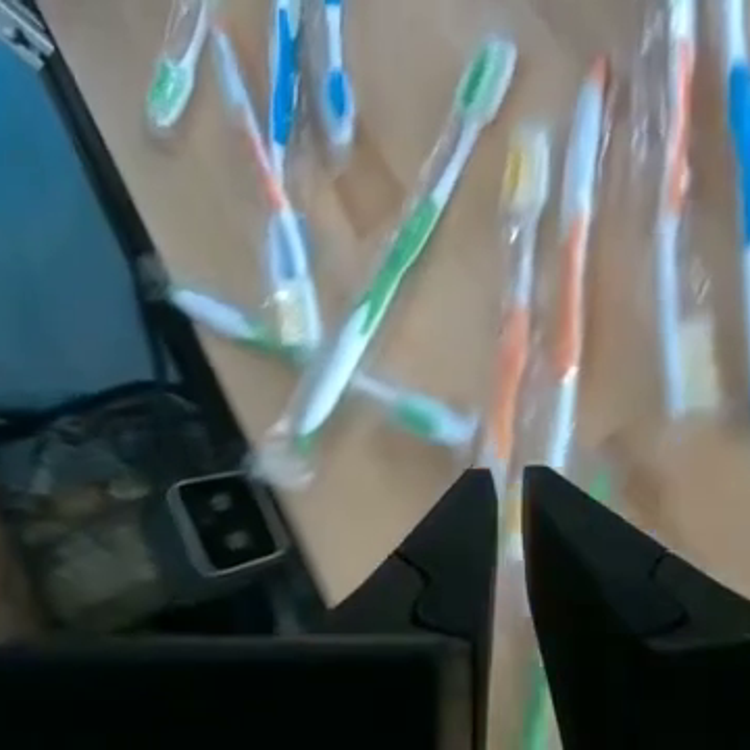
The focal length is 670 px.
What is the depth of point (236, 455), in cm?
31.2
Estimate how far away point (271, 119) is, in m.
0.308
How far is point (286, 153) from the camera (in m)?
0.310
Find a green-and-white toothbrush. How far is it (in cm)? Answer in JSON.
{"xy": [484, 86], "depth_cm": 26.2}
